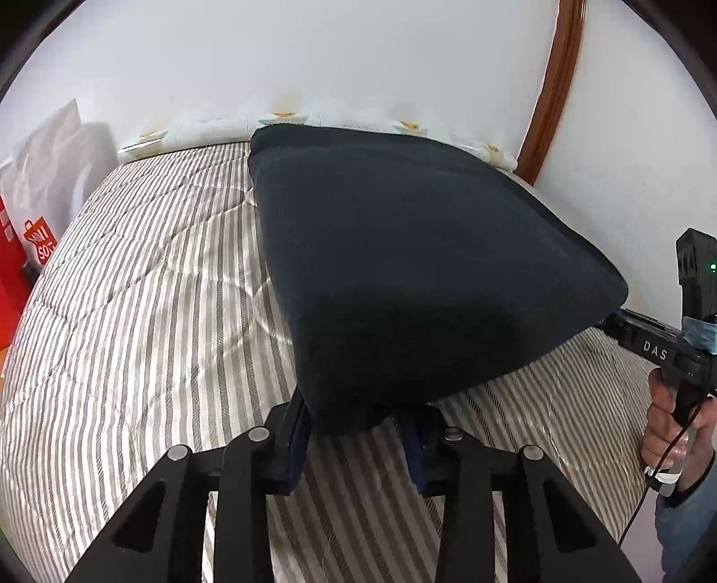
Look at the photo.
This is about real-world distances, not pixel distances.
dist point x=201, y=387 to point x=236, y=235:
13 cm
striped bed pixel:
x=135, y=337
